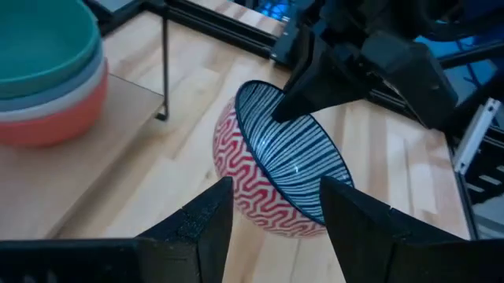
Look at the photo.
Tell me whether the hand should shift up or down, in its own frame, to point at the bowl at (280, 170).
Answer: Move down.
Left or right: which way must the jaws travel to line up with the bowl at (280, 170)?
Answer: Looks like right.
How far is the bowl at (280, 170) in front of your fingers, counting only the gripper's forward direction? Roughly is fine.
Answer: Around 12 cm to go.
